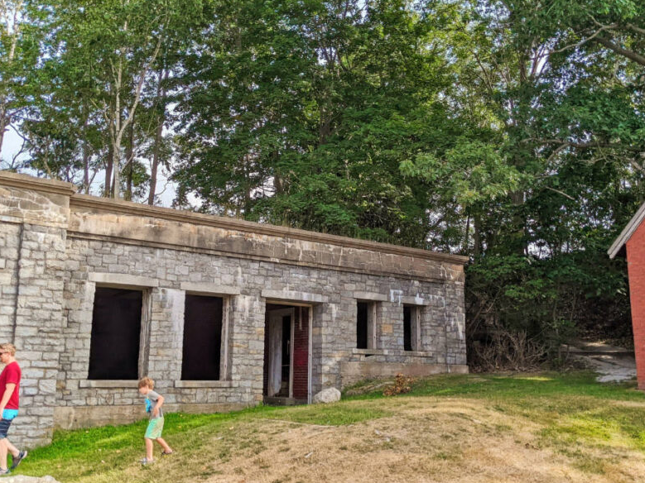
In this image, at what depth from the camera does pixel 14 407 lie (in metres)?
9.79

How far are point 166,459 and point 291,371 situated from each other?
7.97 meters

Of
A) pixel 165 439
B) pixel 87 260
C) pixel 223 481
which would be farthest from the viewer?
pixel 87 260

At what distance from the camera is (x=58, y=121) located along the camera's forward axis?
26.6 m

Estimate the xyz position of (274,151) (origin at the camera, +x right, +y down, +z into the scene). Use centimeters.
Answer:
(-186, -350, 2635)

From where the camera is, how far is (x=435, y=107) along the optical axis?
2674cm

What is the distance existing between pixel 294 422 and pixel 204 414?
12.3ft

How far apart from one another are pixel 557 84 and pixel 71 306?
18907mm

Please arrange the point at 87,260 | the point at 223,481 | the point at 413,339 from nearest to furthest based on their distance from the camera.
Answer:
the point at 223,481, the point at 87,260, the point at 413,339

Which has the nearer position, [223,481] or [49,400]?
[223,481]

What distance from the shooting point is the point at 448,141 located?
23.1 metres

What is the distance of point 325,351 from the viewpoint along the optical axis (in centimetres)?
1720

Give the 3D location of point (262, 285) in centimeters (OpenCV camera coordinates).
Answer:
(-145, 107, 1633)

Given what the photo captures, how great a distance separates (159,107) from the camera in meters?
27.2

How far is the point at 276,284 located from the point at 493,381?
251 inches

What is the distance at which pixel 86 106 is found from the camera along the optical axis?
85.8 feet

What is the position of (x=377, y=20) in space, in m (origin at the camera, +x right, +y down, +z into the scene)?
(2.23, -8.88, 27.05)

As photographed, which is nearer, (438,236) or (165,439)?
(165,439)

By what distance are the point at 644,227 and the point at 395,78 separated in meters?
13.5

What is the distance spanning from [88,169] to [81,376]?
16.9 metres

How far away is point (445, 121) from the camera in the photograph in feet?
80.7

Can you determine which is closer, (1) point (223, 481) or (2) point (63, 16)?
(1) point (223, 481)

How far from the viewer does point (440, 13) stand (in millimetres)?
27584
